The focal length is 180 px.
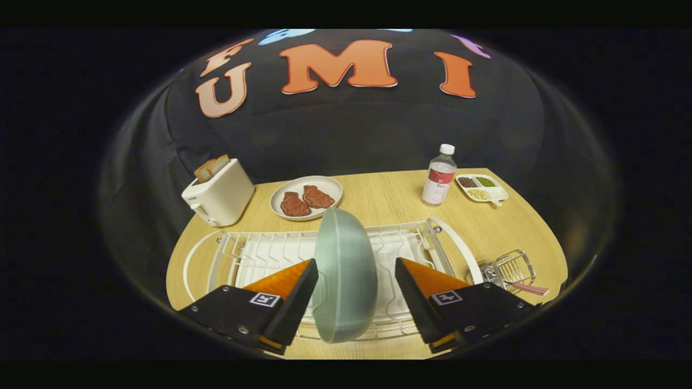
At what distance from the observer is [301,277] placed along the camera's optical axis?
0.112 meters

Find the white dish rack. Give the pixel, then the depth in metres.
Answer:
(411, 243), 0.319 metres

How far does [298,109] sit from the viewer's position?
0.447 metres

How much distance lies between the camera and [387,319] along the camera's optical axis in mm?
213

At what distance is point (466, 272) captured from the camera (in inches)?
10.24

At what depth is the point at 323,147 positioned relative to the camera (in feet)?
1.774

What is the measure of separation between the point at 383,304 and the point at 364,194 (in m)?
0.321

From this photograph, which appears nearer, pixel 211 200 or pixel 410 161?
pixel 211 200

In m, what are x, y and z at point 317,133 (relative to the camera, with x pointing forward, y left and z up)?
(0.507, 0.102, 0.242)

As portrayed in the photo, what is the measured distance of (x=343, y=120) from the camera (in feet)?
1.565

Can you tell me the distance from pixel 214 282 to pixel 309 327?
19.6cm

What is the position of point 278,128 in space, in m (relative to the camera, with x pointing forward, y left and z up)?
(0.487, 0.231, 0.268)

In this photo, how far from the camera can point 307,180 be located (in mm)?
527

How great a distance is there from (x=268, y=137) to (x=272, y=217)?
0.310 meters

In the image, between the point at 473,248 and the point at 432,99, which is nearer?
the point at 473,248

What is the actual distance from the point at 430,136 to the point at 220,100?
2.416 feet

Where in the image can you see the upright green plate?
(346, 275)

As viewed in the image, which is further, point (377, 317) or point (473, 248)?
point (473, 248)

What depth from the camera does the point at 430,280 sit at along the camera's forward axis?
99 millimetres
